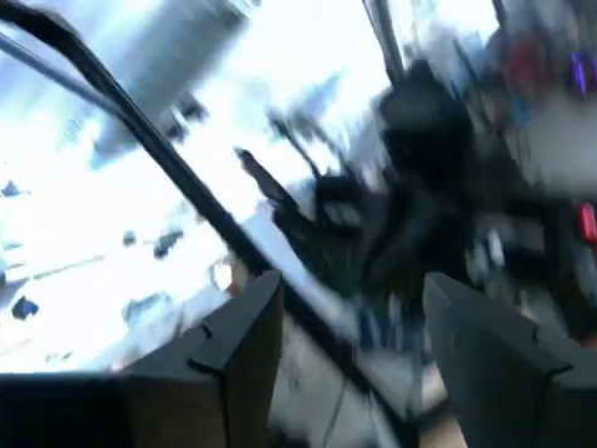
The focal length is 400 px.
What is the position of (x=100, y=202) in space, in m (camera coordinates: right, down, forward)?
(-1.577, -0.174, 3.297)

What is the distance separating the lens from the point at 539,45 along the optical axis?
3595 millimetres

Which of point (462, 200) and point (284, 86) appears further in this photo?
point (284, 86)

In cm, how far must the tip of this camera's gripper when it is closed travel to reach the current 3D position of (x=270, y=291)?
2.9

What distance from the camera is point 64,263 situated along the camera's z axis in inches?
132.32

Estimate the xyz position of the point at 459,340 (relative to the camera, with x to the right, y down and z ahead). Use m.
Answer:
(0.034, 0.025, 0.083)

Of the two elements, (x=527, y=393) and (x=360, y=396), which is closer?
(x=527, y=393)

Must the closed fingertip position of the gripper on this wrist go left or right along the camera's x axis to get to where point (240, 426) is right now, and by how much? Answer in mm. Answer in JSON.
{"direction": "left", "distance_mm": 26}

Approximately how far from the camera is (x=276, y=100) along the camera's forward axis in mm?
3589

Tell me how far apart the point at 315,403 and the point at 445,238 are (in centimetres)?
387.5

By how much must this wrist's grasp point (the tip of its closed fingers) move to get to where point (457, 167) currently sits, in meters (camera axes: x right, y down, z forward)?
(0.094, -0.057, 0.166)

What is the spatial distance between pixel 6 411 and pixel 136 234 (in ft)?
13.59

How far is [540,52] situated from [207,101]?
3.10m

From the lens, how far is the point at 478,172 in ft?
0.93

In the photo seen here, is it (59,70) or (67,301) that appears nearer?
(59,70)

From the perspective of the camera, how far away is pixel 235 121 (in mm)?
3629

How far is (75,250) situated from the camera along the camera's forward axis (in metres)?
3.42

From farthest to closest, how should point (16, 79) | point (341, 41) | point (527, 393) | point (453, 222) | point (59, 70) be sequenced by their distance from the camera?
point (341, 41)
point (16, 79)
point (59, 70)
point (453, 222)
point (527, 393)

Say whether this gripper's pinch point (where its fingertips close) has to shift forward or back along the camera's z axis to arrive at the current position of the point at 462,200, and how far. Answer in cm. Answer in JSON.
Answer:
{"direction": "forward", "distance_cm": 16.2}

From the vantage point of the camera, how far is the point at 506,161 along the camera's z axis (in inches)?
12.60

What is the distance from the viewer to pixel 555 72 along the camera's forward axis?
141.60 inches

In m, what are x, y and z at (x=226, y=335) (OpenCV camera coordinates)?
(-0.012, 0.019, 0.070)

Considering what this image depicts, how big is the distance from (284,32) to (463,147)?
3.55 meters

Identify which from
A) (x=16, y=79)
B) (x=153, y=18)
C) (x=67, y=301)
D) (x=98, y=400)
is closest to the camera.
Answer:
(x=98, y=400)

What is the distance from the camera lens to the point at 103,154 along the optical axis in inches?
112.41

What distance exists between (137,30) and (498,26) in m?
3.12

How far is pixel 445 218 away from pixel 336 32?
11.867 feet
